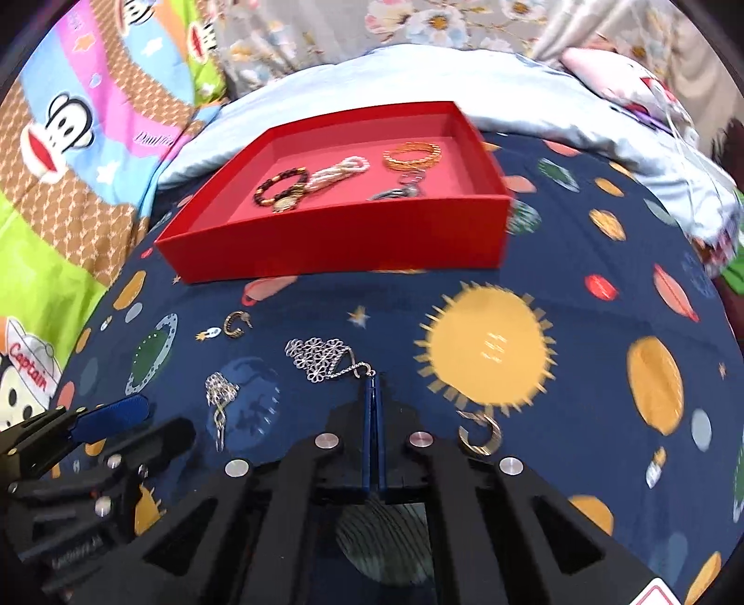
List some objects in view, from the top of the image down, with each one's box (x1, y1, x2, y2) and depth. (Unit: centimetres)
1. red box: [156, 101, 512, 283], 13.3 cm
2. gold bangle: [383, 142, 441, 171], 24.5 cm
3. white pearl bracelet: [305, 156, 370, 193], 25.5 cm
4. black beaded bracelet: [253, 167, 309, 206], 24.7 cm
5. gold hoop earring: [223, 311, 252, 339], 16.9 cm
6. gold hoop earring: [458, 410, 503, 456], 10.6 cm

